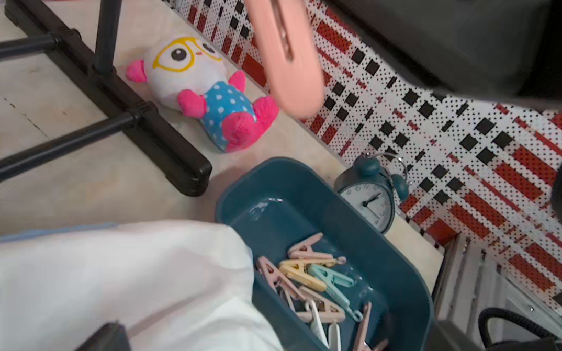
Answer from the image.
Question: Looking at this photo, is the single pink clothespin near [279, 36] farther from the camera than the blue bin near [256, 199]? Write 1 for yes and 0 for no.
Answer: 0

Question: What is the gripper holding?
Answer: A pink clothespin

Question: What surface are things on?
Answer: They are on a pale, light-coloured flat surface beside a red, white and black patterned backdrop.

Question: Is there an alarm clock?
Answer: Yes, there is

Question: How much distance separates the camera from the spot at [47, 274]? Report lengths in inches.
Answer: 7.3

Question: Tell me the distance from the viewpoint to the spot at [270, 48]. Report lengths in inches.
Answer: 3.4

